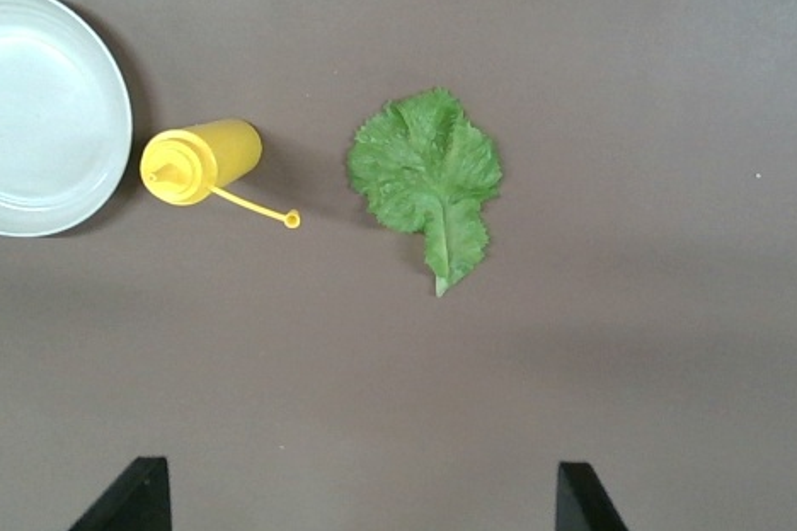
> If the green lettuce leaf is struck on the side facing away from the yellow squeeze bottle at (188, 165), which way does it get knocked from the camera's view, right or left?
Left.
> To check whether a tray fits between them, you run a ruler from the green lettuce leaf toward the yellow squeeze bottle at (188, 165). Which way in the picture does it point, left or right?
Left.
